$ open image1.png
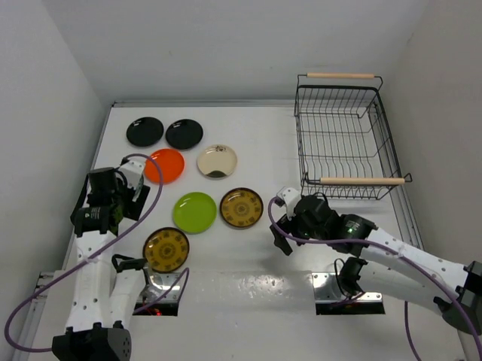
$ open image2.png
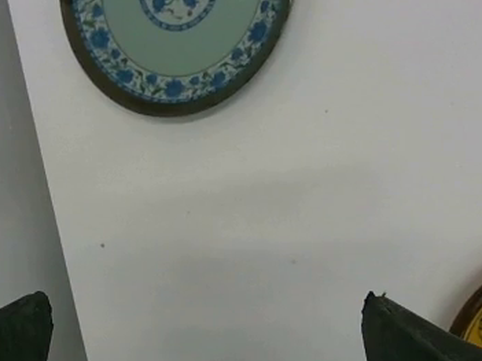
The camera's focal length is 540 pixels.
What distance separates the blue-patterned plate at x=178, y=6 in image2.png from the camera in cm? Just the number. 32.4
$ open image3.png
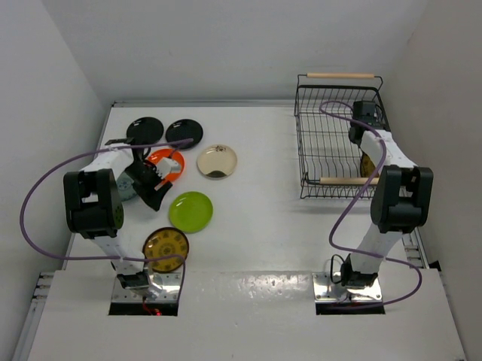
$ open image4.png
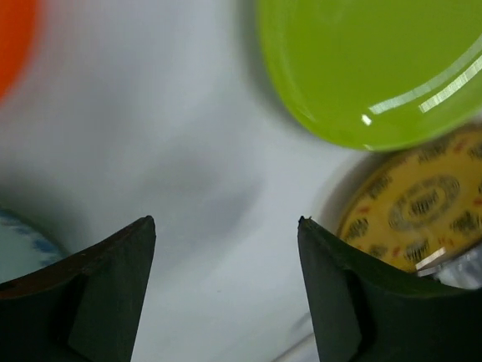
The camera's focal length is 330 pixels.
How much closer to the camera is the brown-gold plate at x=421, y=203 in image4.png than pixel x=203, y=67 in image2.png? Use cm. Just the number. 8.6
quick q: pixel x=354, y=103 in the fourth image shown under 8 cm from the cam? no
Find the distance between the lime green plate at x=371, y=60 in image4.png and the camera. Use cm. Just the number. 15.4
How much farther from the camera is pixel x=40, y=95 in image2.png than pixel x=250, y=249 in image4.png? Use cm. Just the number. 14.6
